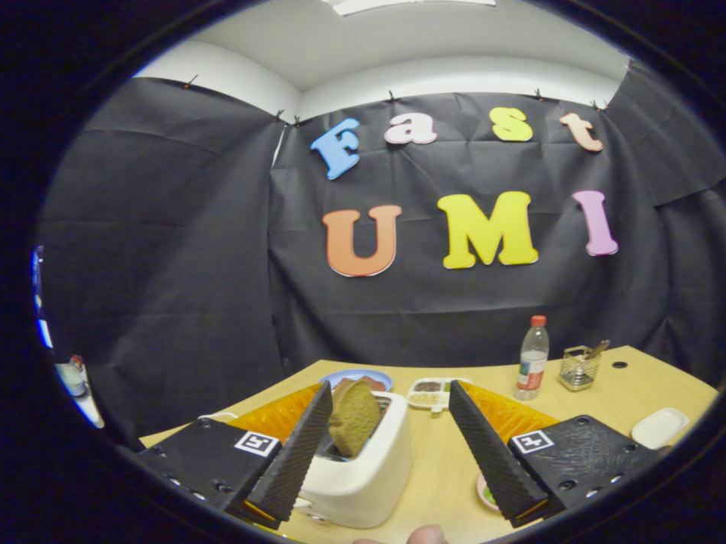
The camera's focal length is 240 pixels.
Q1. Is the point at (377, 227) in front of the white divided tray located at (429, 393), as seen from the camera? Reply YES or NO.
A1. NO

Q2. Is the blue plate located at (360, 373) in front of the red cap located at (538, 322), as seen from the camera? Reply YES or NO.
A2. NO

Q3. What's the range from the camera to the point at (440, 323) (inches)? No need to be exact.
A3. In camera coordinates, the point at (440, 323) has a depth of 32 in.

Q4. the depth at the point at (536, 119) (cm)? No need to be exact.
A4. In this image, the depth of the point at (536, 119) is roughly 69 cm.

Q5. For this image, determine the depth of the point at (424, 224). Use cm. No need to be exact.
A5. From the lens, the point at (424, 224) is about 87 cm away.

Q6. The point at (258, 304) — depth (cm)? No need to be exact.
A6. The distance from the camera to the point at (258, 304) is 92 cm.

